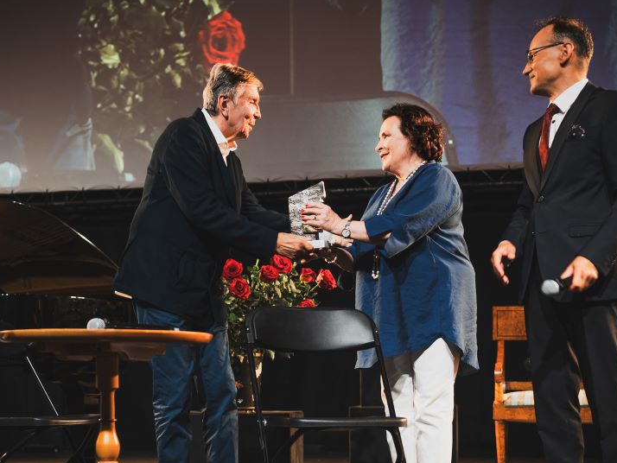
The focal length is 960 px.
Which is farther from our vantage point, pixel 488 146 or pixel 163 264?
pixel 488 146

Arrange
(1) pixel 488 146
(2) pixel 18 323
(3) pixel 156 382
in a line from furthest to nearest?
(1) pixel 488 146
(2) pixel 18 323
(3) pixel 156 382

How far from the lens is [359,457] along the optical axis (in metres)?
5.27

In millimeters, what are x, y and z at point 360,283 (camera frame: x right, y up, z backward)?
(185, -186, -3399)

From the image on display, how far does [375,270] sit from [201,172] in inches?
28.6

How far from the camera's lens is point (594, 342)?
2864 mm

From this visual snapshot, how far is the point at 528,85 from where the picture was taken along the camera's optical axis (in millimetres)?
5899

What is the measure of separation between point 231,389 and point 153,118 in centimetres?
373

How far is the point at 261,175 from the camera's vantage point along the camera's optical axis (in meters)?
6.29

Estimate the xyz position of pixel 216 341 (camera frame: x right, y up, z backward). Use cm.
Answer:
(-30, -35, -305)

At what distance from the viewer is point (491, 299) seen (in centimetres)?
647

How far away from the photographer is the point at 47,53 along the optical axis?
6.63 m

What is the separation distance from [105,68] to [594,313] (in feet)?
14.8

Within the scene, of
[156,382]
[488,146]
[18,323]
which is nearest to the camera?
[156,382]

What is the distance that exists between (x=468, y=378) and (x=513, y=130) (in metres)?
1.71

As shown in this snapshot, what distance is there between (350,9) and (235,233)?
3.58m

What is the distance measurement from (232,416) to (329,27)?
3.78 meters

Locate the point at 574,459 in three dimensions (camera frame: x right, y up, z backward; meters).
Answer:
(0.81, -0.70, -2.94)

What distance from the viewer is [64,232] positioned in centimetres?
480

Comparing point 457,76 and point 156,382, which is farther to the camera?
point 457,76

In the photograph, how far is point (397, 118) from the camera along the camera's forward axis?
3.36 metres

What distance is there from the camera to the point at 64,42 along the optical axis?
6627 millimetres

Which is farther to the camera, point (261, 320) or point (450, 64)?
point (450, 64)
